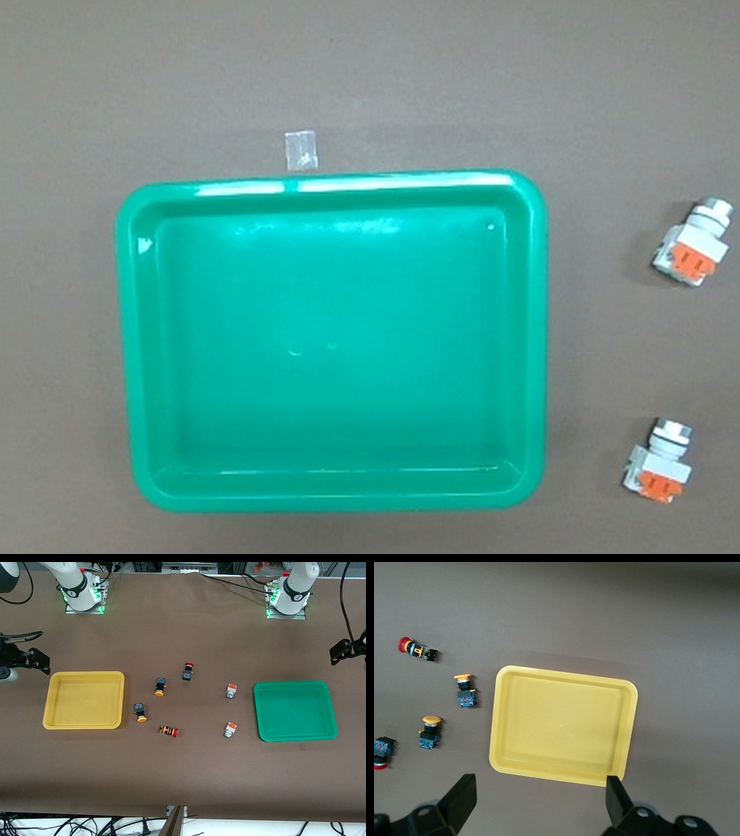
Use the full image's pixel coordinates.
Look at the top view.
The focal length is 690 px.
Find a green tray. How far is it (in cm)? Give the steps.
Location: (334, 344)
Edges: (123, 343), (548, 339)
Size in pixels = √((548 - 123)² + (343 - 339)²) = 425 px
True size ≈ 33.2 cm
Depth = focal length × true size / size in pixels = 690 × 33.2 / 425 = 53.9 cm
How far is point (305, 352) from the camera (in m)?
0.576
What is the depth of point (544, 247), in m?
0.524
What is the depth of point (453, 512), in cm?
59.5
